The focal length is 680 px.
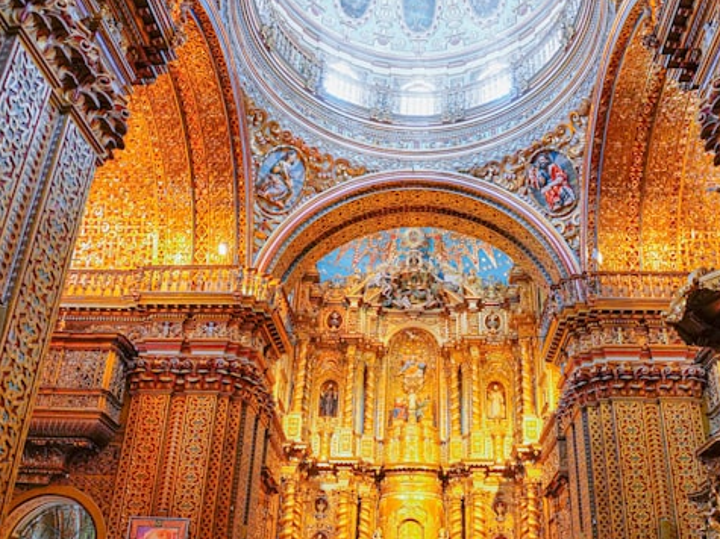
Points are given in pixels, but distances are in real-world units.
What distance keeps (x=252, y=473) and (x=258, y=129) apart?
7449mm

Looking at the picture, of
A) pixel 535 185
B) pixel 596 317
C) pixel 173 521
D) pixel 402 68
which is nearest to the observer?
pixel 173 521

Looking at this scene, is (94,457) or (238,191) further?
(238,191)

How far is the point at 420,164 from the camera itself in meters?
16.5

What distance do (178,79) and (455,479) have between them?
13205 mm

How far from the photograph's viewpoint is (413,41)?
792 inches

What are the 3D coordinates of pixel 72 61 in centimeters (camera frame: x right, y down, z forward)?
(-258, -184, 656)

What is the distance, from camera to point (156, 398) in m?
12.6

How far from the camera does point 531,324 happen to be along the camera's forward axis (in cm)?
2071

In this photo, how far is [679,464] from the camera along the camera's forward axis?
1123 cm

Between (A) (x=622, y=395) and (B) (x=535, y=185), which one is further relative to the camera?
(B) (x=535, y=185)

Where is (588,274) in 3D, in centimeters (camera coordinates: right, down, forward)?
(472, 14, 1362)

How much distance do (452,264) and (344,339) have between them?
14.4ft

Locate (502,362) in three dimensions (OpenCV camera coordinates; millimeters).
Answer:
(4610, 3032, 21178)

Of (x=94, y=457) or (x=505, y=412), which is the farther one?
(x=505, y=412)

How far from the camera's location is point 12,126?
5.92m

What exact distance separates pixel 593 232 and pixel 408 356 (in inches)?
370

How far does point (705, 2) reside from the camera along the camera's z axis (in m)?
6.89

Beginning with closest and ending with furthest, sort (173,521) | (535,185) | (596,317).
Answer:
(173,521), (596,317), (535,185)

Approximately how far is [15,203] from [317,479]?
1550 cm

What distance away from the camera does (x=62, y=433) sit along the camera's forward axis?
38.2 ft

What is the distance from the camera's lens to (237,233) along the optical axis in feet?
47.5

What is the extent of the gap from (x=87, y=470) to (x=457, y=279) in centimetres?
1357
